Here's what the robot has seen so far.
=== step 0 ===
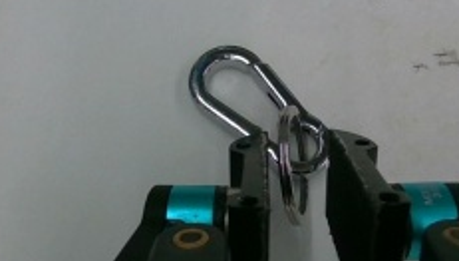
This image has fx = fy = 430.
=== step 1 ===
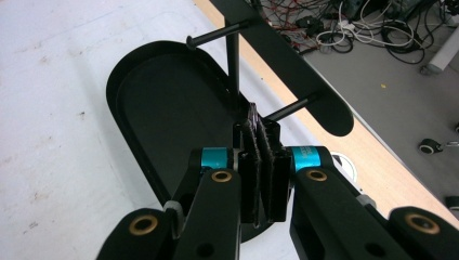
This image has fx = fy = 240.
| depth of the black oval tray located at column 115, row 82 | 0.33 metres |
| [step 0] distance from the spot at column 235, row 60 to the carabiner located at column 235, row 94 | 0.01 metres |
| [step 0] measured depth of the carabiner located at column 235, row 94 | 0.13 metres |
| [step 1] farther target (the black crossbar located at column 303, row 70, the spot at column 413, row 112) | The spot at column 413, row 112 |
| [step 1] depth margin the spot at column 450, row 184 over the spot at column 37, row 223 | 0.77 metres |
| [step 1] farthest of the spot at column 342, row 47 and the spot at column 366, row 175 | The spot at column 342, row 47 |
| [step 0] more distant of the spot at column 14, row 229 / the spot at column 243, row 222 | The spot at column 14, row 229 |
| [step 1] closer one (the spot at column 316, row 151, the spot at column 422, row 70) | The spot at column 316, row 151 |
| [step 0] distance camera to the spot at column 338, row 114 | 0.13 metres |
